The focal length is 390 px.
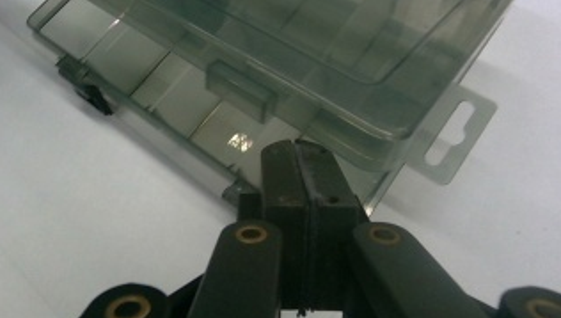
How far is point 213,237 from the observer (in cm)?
18.9

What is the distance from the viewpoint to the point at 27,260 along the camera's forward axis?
7.67 inches

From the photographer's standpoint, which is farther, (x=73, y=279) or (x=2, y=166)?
(x=2, y=166)

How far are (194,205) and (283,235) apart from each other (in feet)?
0.411

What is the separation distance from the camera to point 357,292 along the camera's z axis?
76 mm

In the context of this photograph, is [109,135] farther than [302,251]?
Yes

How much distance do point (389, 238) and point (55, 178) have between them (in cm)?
20.0

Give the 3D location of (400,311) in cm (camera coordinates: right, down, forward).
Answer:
(1.7, 2.2, 5.7)

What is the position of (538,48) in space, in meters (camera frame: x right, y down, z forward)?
(0.134, -0.057, 0.206)

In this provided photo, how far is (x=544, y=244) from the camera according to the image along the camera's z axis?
0.568ft

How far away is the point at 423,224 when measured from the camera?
181mm

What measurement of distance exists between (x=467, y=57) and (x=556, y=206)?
0.080 m

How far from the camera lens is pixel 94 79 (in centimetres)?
19.4

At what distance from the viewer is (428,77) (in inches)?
6.20

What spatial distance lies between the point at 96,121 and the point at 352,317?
194mm

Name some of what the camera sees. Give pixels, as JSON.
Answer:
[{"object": "box", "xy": [283, 13]}]

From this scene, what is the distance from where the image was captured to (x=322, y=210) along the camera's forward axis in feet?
0.258

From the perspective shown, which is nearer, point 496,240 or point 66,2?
point 496,240
